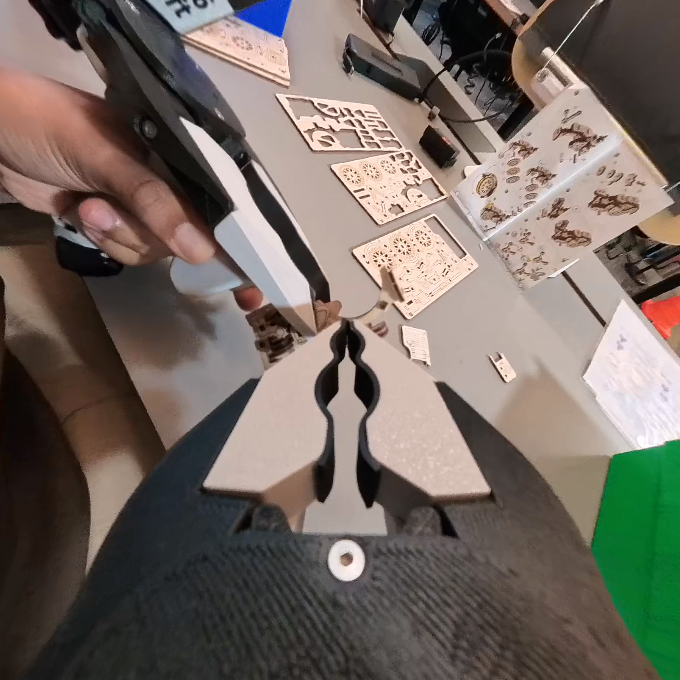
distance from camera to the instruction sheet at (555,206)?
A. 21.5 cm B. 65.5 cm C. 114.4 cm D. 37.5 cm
D. 37.5 cm
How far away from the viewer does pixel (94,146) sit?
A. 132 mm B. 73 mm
A. 132 mm
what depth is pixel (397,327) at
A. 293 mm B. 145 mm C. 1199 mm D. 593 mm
A. 293 mm
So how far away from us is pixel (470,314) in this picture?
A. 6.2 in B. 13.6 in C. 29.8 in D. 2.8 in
B. 13.6 in
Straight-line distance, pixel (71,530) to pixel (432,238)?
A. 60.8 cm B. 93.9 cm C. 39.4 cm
C. 39.4 cm
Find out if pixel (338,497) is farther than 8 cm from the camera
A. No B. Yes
B. Yes
